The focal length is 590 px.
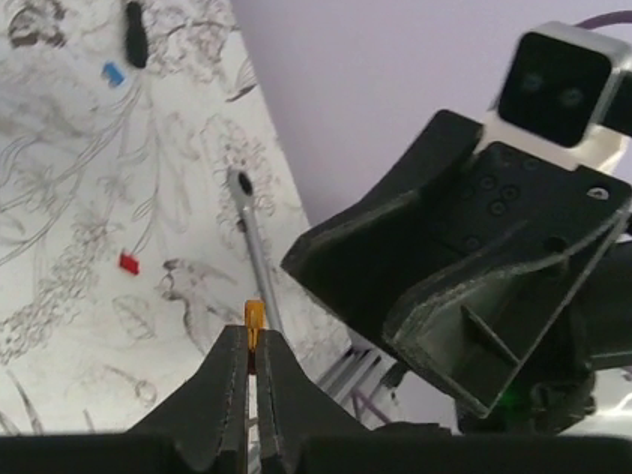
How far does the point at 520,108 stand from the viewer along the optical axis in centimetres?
27.0

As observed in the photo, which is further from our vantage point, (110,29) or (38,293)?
(110,29)

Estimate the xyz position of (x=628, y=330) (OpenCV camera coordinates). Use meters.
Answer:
(0.145, 0.044, 0.286)

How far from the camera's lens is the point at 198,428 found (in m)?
0.081

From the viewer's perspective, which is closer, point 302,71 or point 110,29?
point 110,29

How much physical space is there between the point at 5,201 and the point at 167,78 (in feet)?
0.869

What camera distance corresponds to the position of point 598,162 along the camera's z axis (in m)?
0.258

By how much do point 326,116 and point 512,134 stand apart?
1.788 feet

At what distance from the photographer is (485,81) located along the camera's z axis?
29.39 inches

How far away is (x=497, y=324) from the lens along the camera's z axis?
21.8 cm

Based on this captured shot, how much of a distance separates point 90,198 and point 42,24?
0.476 ft

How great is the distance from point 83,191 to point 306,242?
311 millimetres

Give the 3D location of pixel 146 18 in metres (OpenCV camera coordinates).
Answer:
(-0.172, -0.220, 0.589)

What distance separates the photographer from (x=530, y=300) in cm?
22.0

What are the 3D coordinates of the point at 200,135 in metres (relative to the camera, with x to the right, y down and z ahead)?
(-0.122, -0.106, 0.614)

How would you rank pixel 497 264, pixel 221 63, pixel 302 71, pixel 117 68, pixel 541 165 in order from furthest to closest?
pixel 302 71
pixel 221 63
pixel 117 68
pixel 541 165
pixel 497 264

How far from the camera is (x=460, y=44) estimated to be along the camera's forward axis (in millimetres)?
744

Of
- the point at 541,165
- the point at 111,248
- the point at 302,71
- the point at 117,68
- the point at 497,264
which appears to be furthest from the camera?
the point at 302,71

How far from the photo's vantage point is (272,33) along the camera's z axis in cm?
79.3

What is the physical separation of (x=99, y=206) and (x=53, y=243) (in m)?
0.062

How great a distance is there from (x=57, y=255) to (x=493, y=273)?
0.315 metres

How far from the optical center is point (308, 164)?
0.817 metres

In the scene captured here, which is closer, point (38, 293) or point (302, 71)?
point (38, 293)
